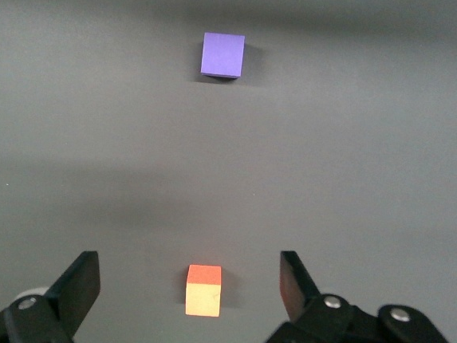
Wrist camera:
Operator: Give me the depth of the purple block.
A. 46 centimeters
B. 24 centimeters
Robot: A
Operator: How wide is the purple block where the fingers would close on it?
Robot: 6 centimeters
